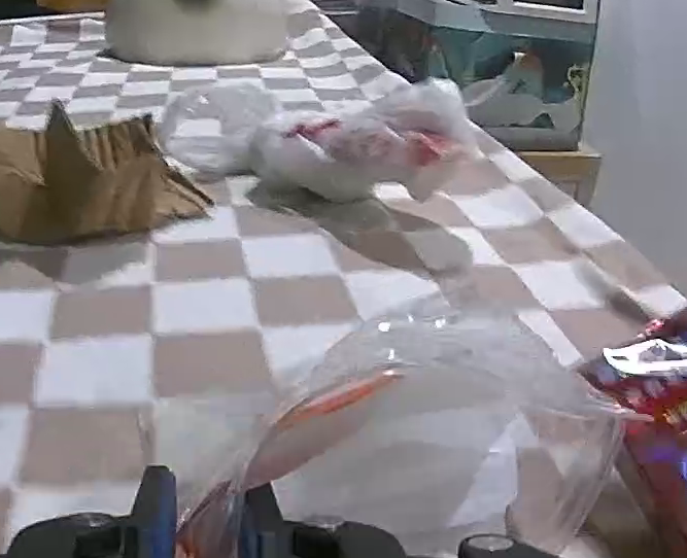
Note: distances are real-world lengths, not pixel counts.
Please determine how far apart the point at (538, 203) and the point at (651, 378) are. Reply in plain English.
The point at (651, 378) lies at a distance from the point at (538, 203) of about 19.6 cm.
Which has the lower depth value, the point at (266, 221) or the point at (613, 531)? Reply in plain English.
When the point at (266, 221) and the point at (613, 531) are compared by distance to the camera, the closer is the point at (613, 531).
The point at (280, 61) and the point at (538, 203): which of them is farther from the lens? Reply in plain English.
Checking the point at (280, 61) against the point at (538, 203), the farther from the camera turns out to be the point at (280, 61).
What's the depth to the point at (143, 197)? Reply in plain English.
The point at (143, 197) appears at a camera distance of 33.6 cm.
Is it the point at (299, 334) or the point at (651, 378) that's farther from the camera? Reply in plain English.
Of the point at (299, 334) and the point at (651, 378), the one sitting further away is the point at (299, 334).
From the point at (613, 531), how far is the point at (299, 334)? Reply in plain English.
In the real scene, the point at (613, 531) and the point at (299, 334) are separated by 13.1 cm, point to point.
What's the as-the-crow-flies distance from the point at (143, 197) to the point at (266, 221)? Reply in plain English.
The point at (143, 197) and the point at (266, 221) sit about 6.0 cm from each other.
